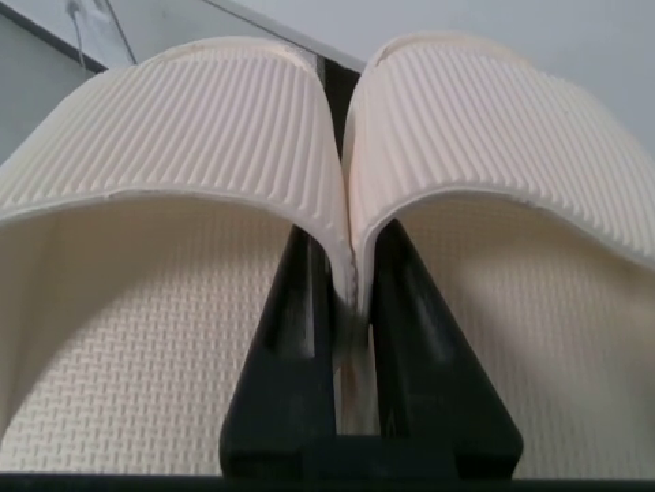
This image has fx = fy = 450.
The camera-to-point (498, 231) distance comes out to 14.2 cm.
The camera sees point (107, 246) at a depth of 13.8 cm.
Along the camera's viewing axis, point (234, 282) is 14.0 cm out.
